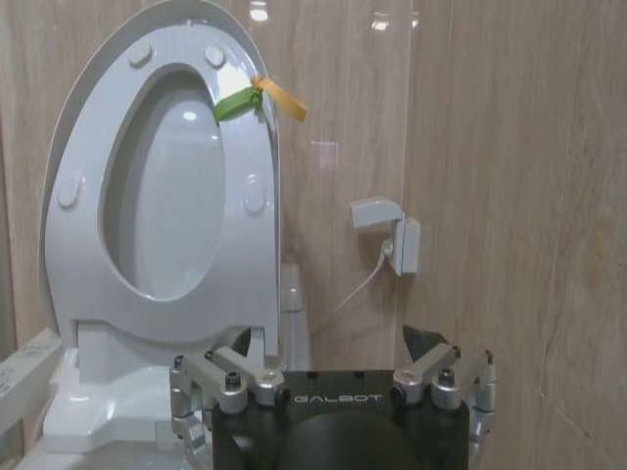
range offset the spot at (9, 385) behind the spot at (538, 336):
14.1 cm
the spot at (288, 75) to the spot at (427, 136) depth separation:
14.1 cm
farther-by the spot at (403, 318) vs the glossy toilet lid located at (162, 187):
26.3 cm
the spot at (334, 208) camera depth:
86.5 cm
